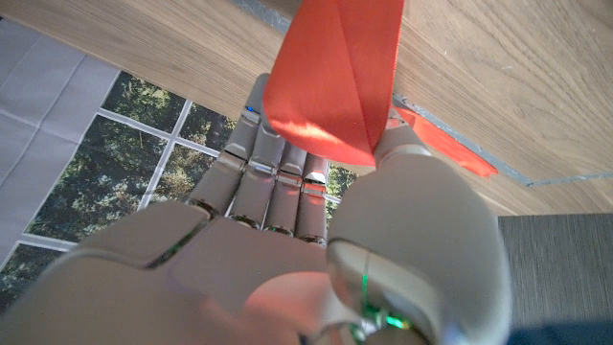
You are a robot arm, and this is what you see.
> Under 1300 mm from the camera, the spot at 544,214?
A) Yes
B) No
A)
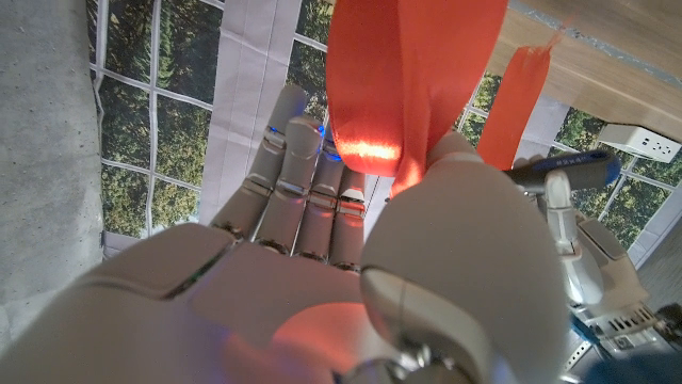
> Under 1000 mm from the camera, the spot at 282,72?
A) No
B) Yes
B)
